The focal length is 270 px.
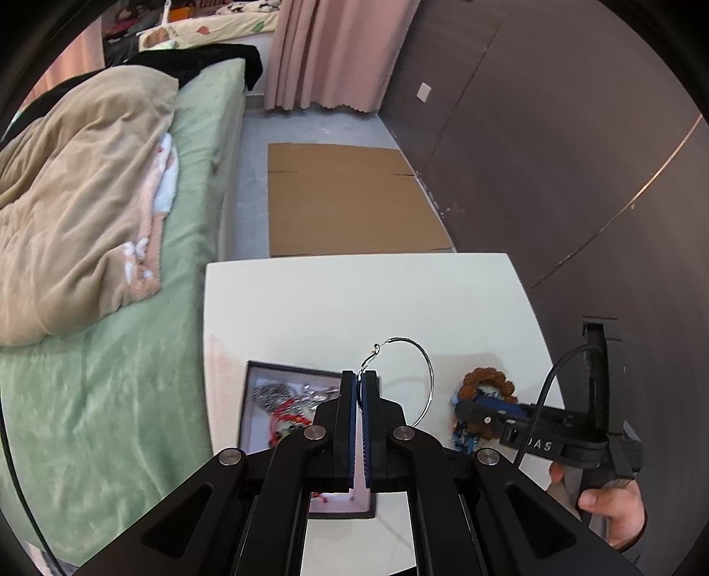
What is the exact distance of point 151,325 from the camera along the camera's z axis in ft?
0.76

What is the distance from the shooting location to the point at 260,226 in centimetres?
86.5

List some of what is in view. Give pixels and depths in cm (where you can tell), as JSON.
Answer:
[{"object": "black jewelry box", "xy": [262, 368], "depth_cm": 19.8}, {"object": "thin silver hoop earring", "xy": [426, 368]}, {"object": "dark wall", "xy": [576, 133]}, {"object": "beige blanket", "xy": [67, 200]}, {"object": "green sheet", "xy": [133, 399], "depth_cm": 19.4}]

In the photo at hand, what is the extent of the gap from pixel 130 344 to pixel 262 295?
163mm

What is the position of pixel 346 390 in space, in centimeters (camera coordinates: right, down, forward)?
(-0.4, 3.3, 10.6)

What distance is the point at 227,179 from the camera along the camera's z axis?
0.56 m

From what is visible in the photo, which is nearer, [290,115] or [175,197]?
[175,197]

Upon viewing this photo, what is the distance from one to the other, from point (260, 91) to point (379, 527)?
1.74 metres

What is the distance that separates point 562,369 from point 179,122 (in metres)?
1.15

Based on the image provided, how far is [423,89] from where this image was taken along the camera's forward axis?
96.9 cm

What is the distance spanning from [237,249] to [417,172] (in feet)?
2.98

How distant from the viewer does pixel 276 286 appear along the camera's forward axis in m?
0.29

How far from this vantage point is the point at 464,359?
303mm

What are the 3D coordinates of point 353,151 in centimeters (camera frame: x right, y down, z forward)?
(-1.6, -76.8, 118.0)

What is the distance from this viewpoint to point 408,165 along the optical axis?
1225mm

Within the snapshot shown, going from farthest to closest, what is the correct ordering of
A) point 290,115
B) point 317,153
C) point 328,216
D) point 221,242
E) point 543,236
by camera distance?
1. point 290,115
2. point 317,153
3. point 328,216
4. point 543,236
5. point 221,242

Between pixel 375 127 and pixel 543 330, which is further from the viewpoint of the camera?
pixel 375 127

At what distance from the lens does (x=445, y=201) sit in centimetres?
103.4
